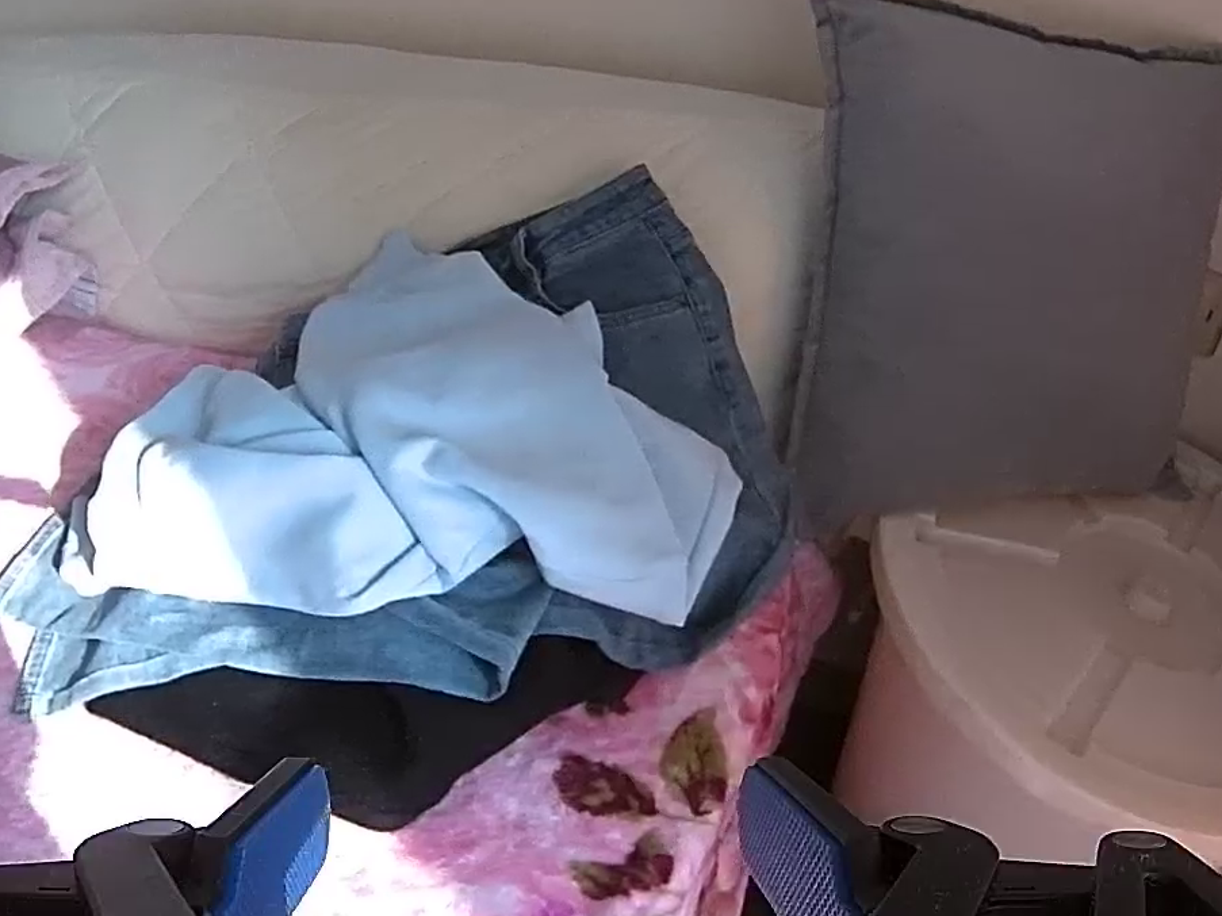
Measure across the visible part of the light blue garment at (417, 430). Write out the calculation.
True span ≈ 39.7 cm
Opposite edges: (153, 406), (728, 460)
Span in the image = √((728 − 153)² + (460 − 406)²) = 578 px
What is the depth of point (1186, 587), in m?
0.733
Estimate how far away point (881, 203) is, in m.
0.644
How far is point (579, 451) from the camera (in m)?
0.599
